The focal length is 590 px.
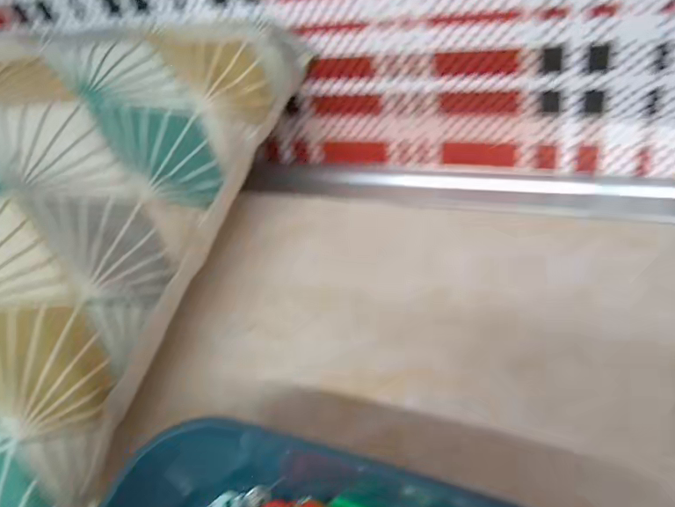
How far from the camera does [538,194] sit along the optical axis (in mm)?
484

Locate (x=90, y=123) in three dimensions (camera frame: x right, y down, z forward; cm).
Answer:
(-16.5, -7.9, 40.1)

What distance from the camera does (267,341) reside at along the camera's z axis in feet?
1.412

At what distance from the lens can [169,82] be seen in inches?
17.36

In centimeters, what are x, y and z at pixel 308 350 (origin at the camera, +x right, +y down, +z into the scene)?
(-2.1, 6.6, 41.7)

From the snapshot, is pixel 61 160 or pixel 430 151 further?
pixel 430 151

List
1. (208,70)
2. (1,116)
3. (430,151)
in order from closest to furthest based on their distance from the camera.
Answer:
(1,116) → (208,70) → (430,151)

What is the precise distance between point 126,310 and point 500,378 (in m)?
0.235

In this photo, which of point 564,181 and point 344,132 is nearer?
point 564,181

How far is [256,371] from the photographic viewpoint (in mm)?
414

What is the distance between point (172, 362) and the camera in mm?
438

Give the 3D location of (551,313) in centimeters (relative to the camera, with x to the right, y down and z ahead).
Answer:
(14.1, 3.8, 39.2)

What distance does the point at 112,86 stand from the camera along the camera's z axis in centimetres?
42.1

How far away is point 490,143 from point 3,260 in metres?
0.381

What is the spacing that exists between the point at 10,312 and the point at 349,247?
248mm

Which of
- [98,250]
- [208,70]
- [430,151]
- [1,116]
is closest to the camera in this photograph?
[98,250]

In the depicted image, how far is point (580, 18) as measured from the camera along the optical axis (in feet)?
1.399

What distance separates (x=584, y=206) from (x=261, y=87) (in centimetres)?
26.2

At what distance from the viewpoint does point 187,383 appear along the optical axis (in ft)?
1.382

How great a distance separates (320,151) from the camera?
0.592 m

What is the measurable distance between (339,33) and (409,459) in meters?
0.318

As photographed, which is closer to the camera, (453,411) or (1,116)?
(453,411)

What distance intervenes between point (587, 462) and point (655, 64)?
0.266 meters
